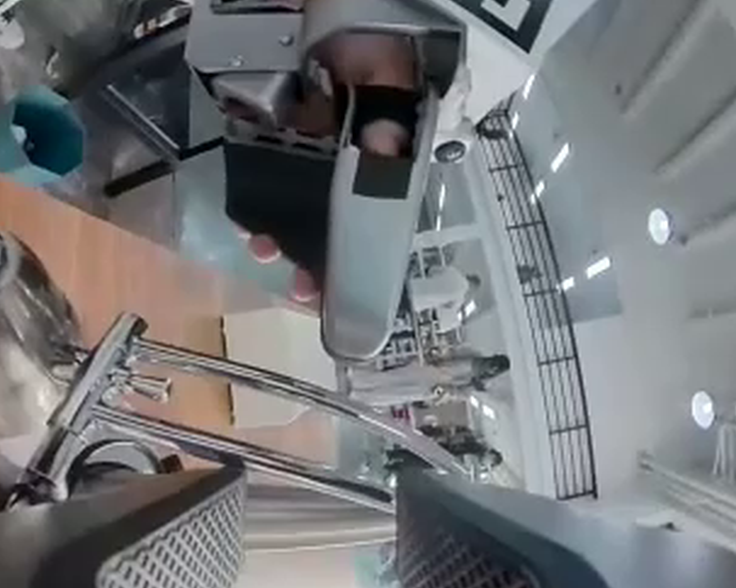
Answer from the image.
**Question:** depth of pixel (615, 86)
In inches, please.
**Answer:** Roughly 244.5 inches.

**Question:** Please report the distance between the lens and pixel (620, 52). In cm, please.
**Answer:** Roughly 570.8 centimetres.

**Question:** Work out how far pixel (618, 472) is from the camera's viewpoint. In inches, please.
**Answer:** Roughly 230.4 inches.

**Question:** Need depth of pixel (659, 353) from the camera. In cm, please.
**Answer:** Roughly 584.8 centimetres.

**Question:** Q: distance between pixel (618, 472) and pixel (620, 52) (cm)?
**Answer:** Roughly 789.4 centimetres.

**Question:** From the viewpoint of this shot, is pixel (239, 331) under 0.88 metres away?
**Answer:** Yes.

